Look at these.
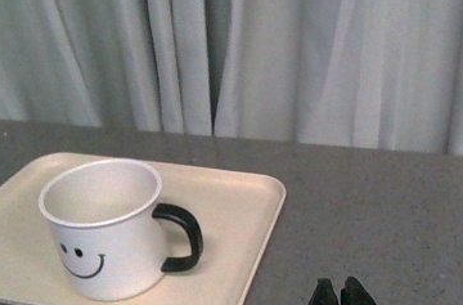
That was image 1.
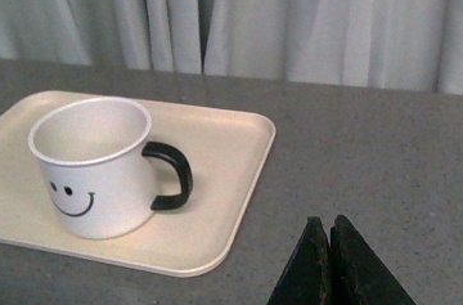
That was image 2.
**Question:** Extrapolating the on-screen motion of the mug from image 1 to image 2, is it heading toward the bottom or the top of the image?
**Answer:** the top

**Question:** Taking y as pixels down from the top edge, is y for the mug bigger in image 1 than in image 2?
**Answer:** yes

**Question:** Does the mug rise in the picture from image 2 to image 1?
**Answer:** no

